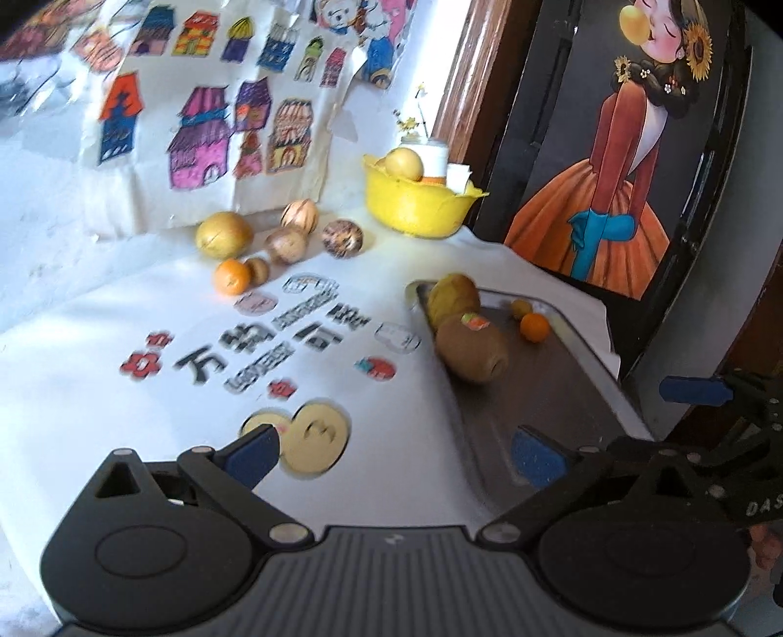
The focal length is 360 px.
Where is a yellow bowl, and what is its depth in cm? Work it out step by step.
Position in the image: (417, 208)
Endpoints: (366, 188), (466, 215)
Apparent size = sqrt((466 - 366)**2 + (215 - 188)**2) = 104 px
True size ~ 16.4 cm
Distance = focal length * true size / apparent size = 360 * 16.4 / 104 = 56.8 cm
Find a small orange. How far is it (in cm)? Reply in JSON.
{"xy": [232, 277], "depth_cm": 29.4}
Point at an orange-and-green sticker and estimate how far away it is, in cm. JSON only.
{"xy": [474, 321], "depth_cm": 27.8}
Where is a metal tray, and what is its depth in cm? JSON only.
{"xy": [556, 388], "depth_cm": 31.4}
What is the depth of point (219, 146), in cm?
31.3
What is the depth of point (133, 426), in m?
0.17
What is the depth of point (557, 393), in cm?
30.7
